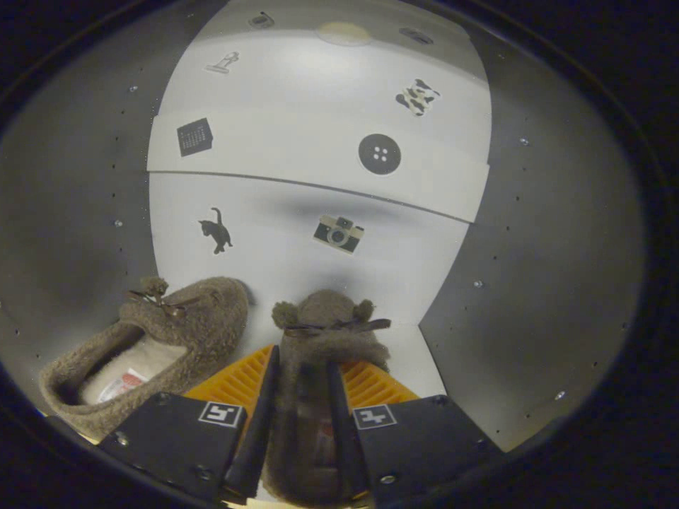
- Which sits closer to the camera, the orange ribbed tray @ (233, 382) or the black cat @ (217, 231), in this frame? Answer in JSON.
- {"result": "orange ribbed tray"}
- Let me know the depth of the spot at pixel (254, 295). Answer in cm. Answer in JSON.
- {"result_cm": 23.2}
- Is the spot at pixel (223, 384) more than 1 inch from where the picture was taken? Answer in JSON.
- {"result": true}
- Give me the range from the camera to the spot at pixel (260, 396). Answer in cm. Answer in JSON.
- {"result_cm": 8.3}
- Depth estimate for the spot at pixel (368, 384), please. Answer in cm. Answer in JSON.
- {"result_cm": 10.0}
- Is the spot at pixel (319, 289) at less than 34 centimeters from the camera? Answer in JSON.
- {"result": true}
